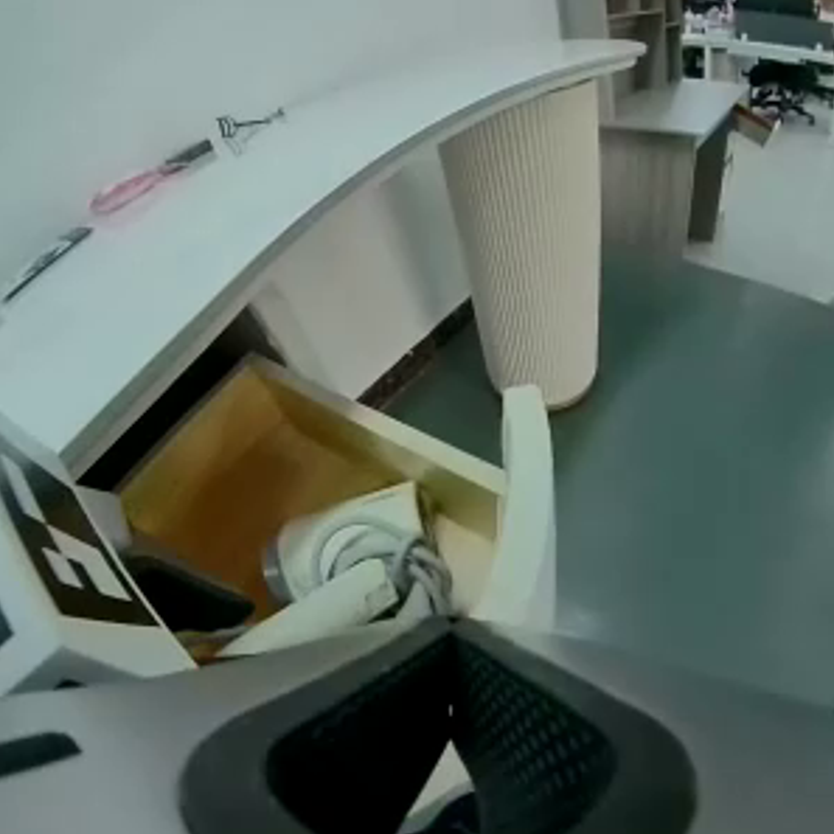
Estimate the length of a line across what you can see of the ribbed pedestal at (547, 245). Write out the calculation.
Real size ≈ 24.9 cm
Opposite edges: (461, 245), (599, 245)
Size in the image = 599 - 461 = 138 px
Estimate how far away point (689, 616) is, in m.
0.674
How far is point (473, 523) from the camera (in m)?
0.282
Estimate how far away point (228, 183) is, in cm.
35.2
